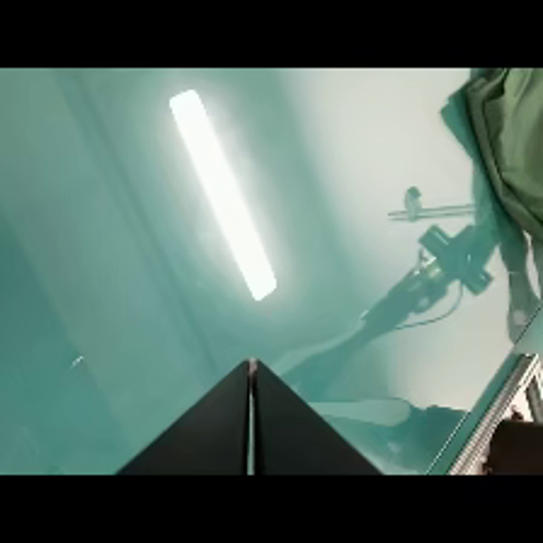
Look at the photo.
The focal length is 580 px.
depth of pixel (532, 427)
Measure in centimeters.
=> It's roughly 65.4 cm from the lens.
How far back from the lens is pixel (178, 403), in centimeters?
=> It's about 41.6 cm away.
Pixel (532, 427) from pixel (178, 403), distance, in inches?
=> That's roughly 17.5 in.
